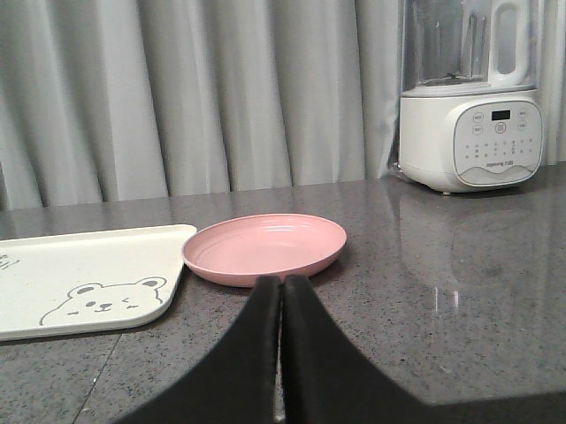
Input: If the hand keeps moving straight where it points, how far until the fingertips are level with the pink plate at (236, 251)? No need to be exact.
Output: 15 in
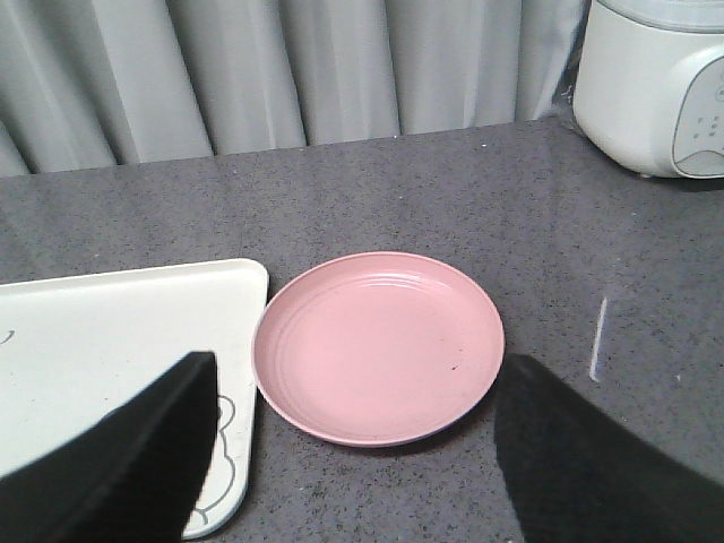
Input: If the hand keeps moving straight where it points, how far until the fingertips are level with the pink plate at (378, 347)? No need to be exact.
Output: 12 in
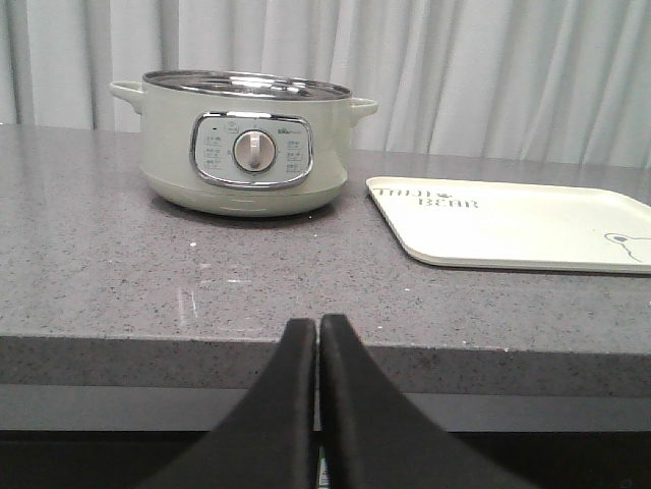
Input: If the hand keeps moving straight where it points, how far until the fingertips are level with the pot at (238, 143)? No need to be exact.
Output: 15 in
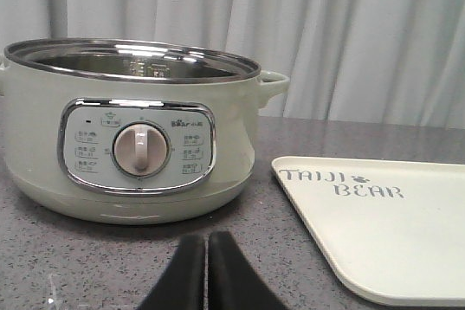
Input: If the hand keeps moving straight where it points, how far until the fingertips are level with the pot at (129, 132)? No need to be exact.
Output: 8 in
